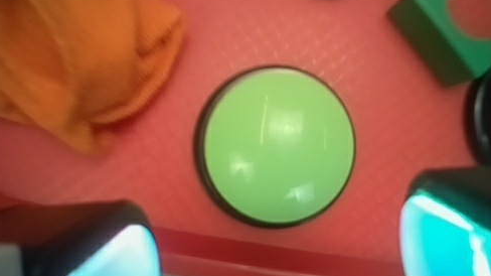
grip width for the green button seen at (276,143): 8 centimeters.
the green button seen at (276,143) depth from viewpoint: 15 centimeters.
